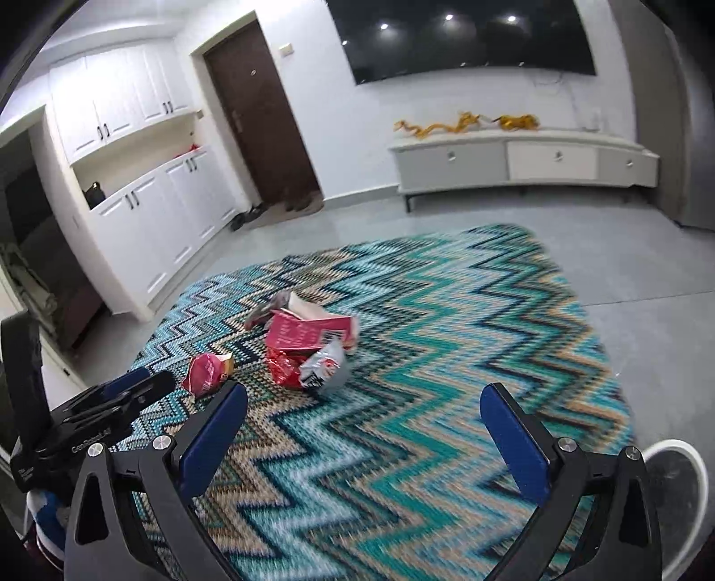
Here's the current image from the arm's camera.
Prompt: How far are the spot at 364,433 and the pink wrapper at 205,371 from each other, in m? Number only.
Response: 0.170

Prompt: The pink wrapper at 205,371 nearer to the lens than the spot at 251,232?
Response: Yes.

Prompt: Between the spot at 200,419 and the spot at 409,172, how much farther out is the latter, in m? Number only.
Response: 1.303

Prompt: Next, the distance between the spot at 200,419 and the spot at 195,162. Report lengths in m. Number only.
Response: 2.753

Prompt: What is the distance between the camera and the spot at 195,162, in m? Number only.
Response: 1.946

Prompt: Along the viewing direction, how far away is the spot at 364,433, in m? Number only.
Response: 0.173

Prompt: Is the spot at 402,165 nearer the camera than the spot at 410,374 is?
Response: No.

